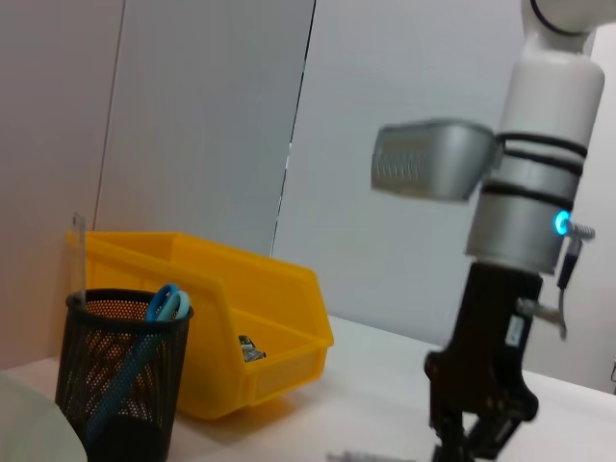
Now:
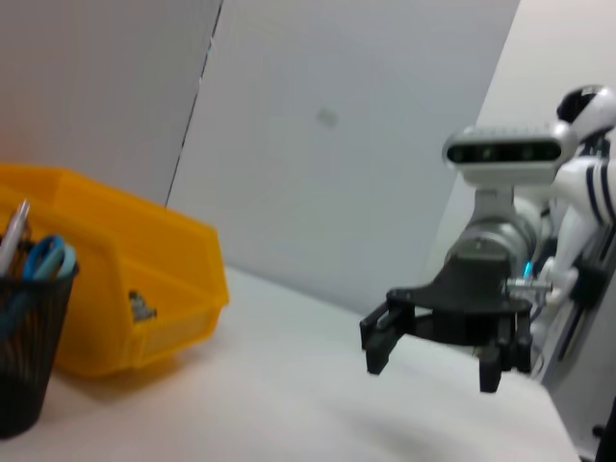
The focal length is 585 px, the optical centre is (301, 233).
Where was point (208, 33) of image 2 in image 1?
[295, 96]
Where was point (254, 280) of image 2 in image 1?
[359, 327]
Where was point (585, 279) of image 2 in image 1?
out of view
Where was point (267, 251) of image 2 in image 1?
[369, 297]
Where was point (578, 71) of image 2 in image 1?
out of view
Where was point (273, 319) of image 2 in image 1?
[382, 362]
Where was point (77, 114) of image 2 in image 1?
[184, 182]
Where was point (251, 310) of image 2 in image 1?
[359, 355]
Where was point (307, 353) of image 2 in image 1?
[419, 394]
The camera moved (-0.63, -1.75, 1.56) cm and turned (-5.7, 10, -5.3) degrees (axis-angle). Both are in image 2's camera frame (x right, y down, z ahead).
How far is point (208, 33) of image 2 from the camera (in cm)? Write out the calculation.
Match in image 1: (295, 96)
Lens distortion: small
With the camera's turn undone = (295, 96) rotated by (5.7, -10, 5.3) degrees = (206, 25)
Shift in y = 25 − 33 = -8 px, too small to triangulate
Depth ≈ 83.0 cm
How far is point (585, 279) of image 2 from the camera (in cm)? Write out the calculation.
Match in image 1: out of view, so can't triangulate
Depth ≈ 177.4 cm
